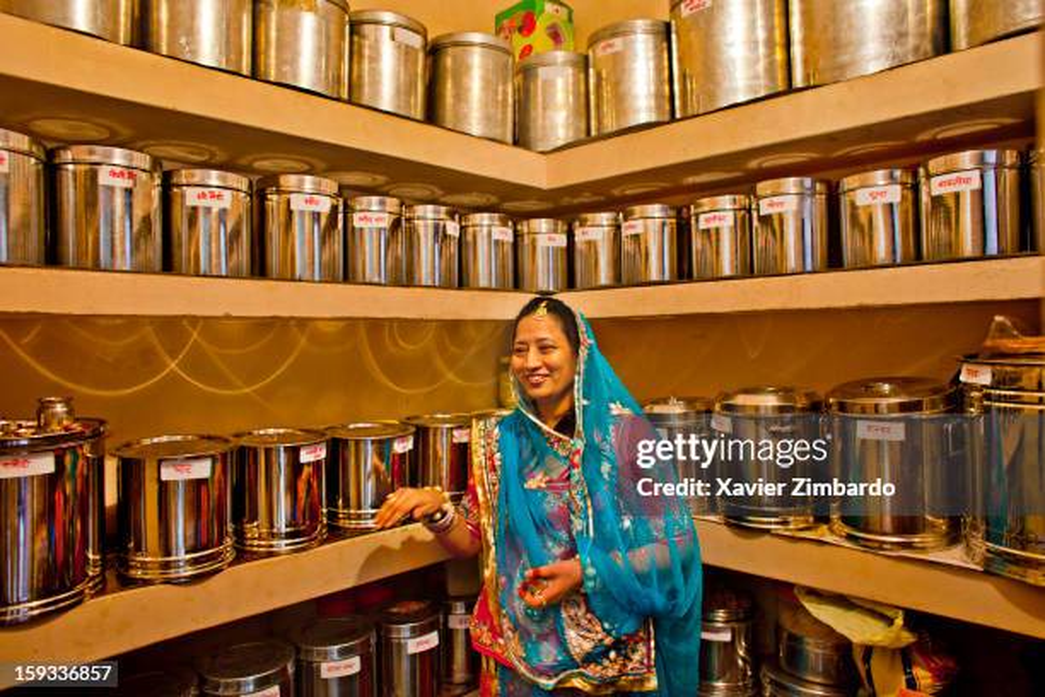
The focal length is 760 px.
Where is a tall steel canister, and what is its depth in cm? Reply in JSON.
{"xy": [897, 460], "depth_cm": 158.3}
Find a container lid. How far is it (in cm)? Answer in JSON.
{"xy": [892, 397], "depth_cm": 159.0}
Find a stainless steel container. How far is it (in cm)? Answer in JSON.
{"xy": [175, 508], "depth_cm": 143.0}
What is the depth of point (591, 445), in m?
1.65
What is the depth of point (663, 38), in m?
2.04
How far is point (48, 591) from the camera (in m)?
1.29
